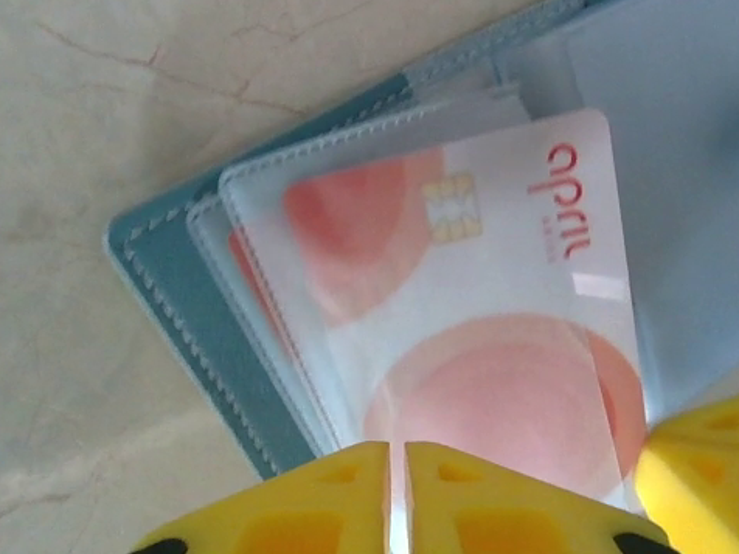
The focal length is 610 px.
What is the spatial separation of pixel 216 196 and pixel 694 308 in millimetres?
119

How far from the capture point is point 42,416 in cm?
10.6

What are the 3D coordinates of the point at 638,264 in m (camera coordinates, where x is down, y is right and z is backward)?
(-0.003, 0.063, -0.139)

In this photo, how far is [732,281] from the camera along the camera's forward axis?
155mm

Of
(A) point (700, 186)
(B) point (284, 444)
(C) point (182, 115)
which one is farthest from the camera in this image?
(A) point (700, 186)

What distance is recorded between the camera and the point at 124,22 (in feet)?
0.308

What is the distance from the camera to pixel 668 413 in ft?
0.499

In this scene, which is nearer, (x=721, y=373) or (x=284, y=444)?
(x=284, y=444)

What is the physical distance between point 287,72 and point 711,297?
0.120m

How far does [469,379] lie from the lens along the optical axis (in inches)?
4.40

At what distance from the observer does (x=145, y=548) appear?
0.064 metres

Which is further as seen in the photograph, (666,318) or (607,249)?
(666,318)

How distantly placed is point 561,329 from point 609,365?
0.43 inches

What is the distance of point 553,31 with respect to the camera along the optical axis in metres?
0.121

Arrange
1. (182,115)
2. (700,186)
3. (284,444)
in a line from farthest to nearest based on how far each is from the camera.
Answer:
(700,186)
(284,444)
(182,115)

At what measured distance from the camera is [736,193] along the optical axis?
0.150 meters

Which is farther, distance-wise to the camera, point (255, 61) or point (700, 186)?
point (700, 186)

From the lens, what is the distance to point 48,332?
0.335 feet

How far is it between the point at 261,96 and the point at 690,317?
0.383 feet

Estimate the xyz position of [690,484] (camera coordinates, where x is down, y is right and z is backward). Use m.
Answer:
(0.036, 0.055, -0.104)

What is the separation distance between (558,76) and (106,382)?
0.105 meters

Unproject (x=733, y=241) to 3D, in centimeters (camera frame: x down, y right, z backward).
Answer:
(-0.9, 9.4, -15.2)

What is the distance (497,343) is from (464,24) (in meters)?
0.061
